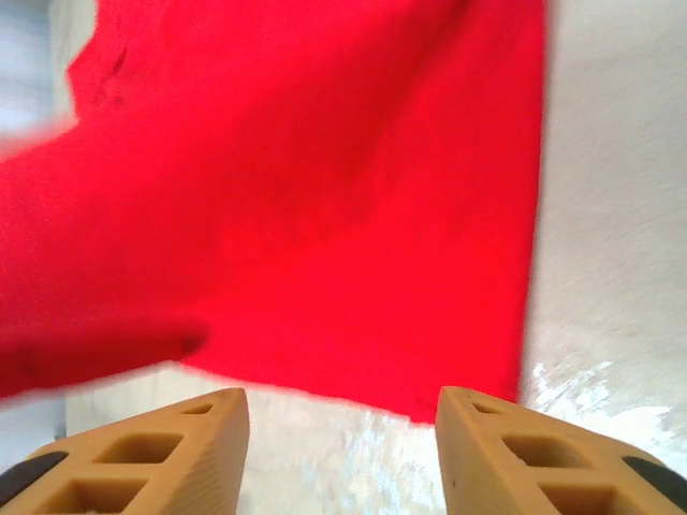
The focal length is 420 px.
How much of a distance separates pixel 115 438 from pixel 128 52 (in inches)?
19.66

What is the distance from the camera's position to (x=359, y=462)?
0.796ft

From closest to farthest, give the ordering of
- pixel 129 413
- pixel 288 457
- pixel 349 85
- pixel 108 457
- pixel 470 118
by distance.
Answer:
pixel 108 457 < pixel 470 118 < pixel 349 85 < pixel 288 457 < pixel 129 413

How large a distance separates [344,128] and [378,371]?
0.443 ft

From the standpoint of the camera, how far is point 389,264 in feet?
0.744

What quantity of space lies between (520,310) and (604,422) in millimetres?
51

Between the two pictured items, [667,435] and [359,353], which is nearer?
[667,435]

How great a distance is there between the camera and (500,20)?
179 millimetres

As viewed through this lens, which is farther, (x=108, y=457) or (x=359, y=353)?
(x=359, y=353)

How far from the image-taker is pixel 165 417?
76 mm

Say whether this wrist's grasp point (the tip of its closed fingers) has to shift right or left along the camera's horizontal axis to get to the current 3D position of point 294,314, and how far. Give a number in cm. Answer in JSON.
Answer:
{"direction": "left", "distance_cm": 3.1}

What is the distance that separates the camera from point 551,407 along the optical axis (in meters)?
0.172

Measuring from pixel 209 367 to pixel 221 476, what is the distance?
11.44 inches

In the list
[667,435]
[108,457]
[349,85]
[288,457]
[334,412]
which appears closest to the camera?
[108,457]

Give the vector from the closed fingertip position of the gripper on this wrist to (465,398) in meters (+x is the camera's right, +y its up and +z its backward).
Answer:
(0.024, 0.005, 0.010)

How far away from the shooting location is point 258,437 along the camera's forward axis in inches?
12.10

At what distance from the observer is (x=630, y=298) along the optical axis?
154mm

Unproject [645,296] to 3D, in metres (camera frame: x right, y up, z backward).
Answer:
(0.110, -0.015, -0.151)

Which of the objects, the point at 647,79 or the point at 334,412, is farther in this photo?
the point at 334,412

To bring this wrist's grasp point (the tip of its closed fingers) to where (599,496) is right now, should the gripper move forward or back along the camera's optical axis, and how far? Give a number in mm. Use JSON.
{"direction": "back", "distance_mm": 34}

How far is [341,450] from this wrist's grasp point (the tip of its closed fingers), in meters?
0.178

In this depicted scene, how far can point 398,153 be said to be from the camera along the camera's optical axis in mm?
219

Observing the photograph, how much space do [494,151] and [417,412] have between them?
13.3 centimetres

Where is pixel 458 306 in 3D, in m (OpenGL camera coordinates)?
(0.056, -0.024, -0.200)

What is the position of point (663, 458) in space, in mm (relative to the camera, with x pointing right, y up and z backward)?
(113, -71, -147)

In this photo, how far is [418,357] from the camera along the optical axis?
0.707ft

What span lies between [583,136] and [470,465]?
0.470 feet
